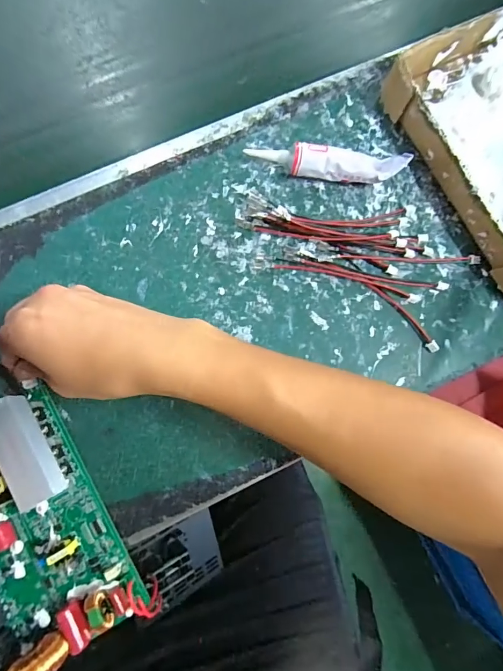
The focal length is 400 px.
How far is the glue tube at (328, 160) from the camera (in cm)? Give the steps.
Edge pixels: (243, 150), (404, 168)
Actual size ~ 13.5 cm
Size in the image = sqrt((404 - 243)**2 + (168 - 150)**2) = 162 px
Depth = focal length * actual size / size in the image = 400 * 13.5 / 162 = 33.3 cm
